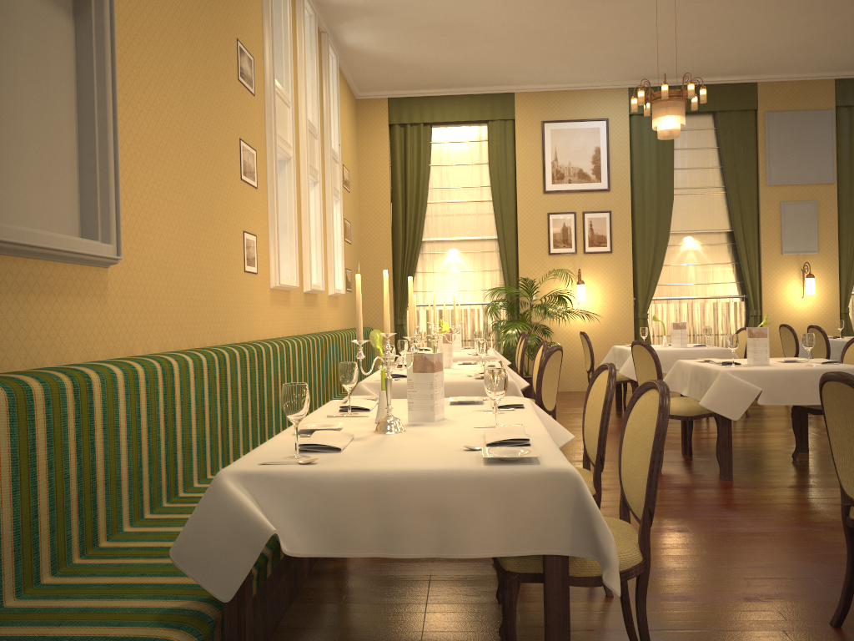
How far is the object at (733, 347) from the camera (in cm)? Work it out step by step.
Endpoints: (727, 336), (733, 366)
True span ~ 22.1 cm
Span in pixels = sqrt((733 - 727)**2 + (366 - 336)**2) = 31 px
Focal length ~ 740 px
Distance from the camera = focal length * true span / span in pixels = 740 * 22.1 / 31 = 527.5 cm
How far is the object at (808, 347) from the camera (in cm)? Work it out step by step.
Endpoints: (813, 333), (808, 364)
True span ~ 21.9 cm
Span in pixels = sqrt((813 - 808)**2 + (364 - 333)**2) = 31 px
Distance from the camera = focal length * true span / span in pixels = 740 * 21.9 / 31 = 522.8 cm
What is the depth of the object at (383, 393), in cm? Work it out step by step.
Endpoints: (376, 329), (380, 419)
True span ~ 36.6 cm
Span in pixels = sqrt((380 - 376)**2 + (419 - 329)**2) = 90 px
Distance from the camera = focal length * true span / span in pixels = 740 * 36.6 / 90 = 300.9 cm
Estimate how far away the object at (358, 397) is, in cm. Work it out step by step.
Endpoints: (342, 398), (378, 398)
True span ~ 18.1 cm
Span in pixels = 378 - 342 = 36 px
Distance from the camera = focal length * true span / span in pixels = 740 * 18.1 / 36 = 372.1 cm
